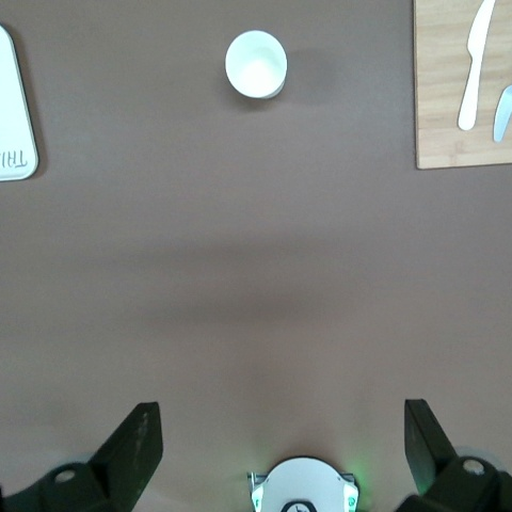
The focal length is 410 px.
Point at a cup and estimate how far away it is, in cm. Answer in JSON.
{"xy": [256, 63], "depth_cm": 52.5}
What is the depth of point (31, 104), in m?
0.605
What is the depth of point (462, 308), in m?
0.645
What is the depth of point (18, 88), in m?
0.598
